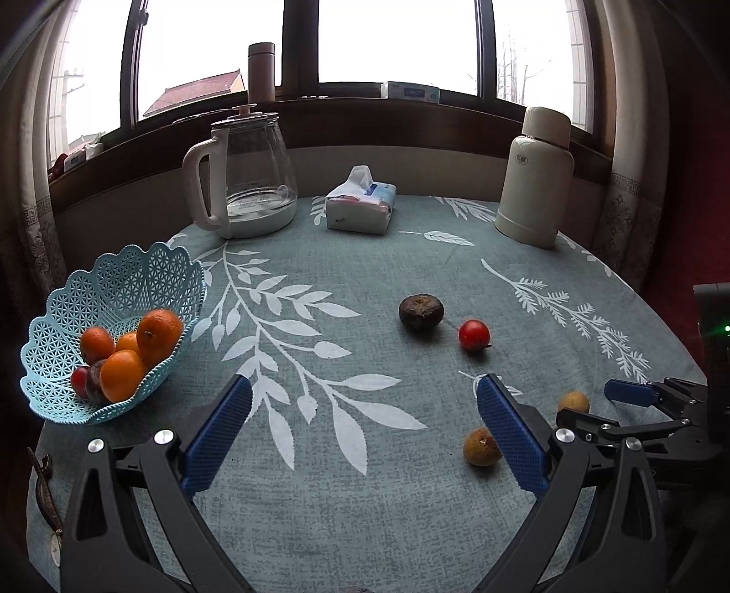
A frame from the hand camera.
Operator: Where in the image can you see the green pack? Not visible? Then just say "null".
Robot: null
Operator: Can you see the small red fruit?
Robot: yes
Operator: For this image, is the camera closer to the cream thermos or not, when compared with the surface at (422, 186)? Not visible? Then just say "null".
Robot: yes
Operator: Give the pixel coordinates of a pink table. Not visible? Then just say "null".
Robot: null
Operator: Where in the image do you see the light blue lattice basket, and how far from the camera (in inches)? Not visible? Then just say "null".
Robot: (128, 278), 9.2 in
